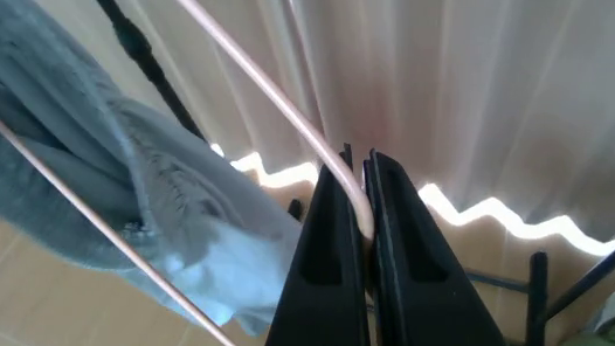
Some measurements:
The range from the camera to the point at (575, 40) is 57 cm.
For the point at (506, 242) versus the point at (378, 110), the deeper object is the point at (506, 242).
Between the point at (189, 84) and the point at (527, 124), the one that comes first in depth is the point at (527, 124).
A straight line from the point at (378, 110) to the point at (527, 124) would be 32 cm long.
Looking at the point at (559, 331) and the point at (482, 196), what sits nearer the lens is the point at (559, 331).
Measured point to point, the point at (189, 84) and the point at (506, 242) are 98 cm apart.
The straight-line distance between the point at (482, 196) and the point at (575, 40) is 53 cm.
